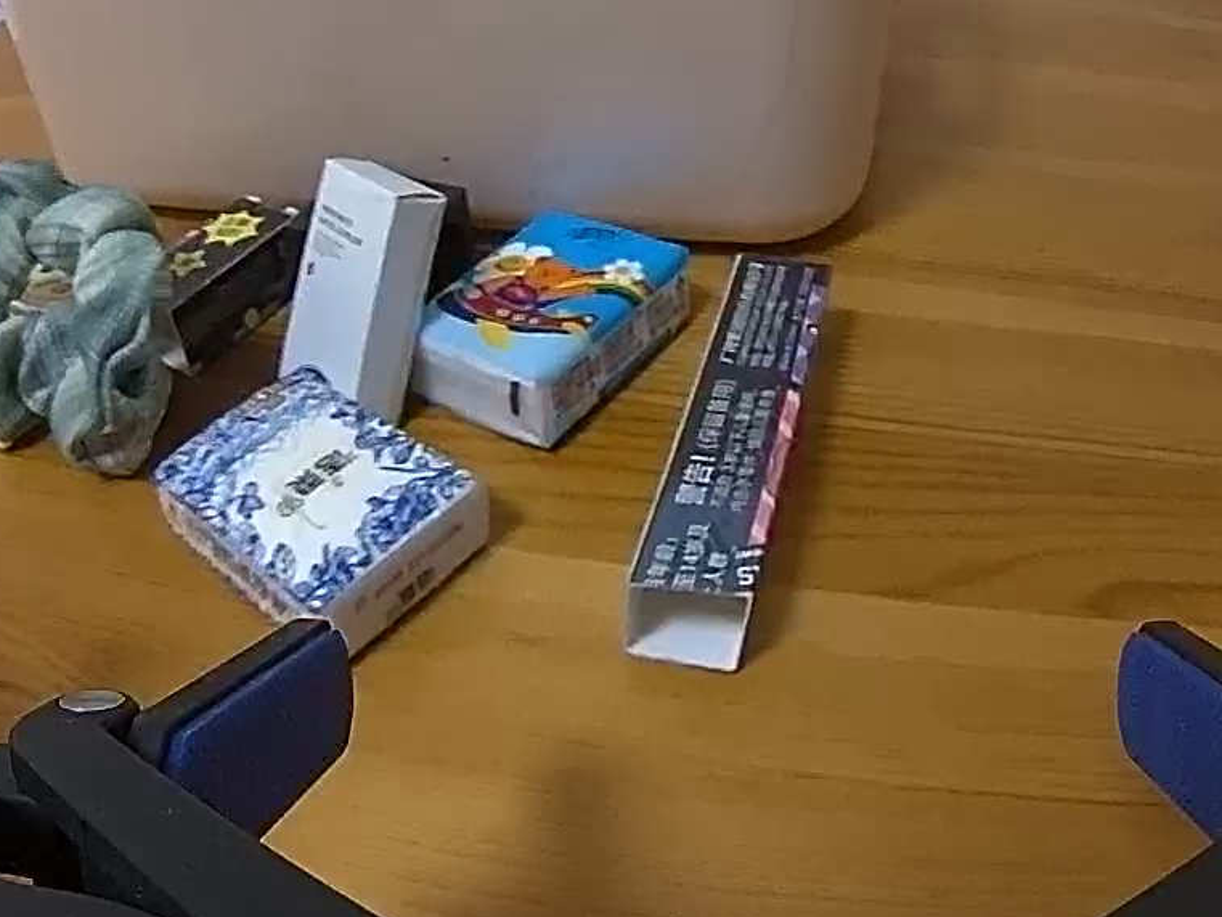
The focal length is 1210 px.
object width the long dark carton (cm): 2.5
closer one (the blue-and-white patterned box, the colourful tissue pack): blue-and-white patterned box
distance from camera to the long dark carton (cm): 25.2
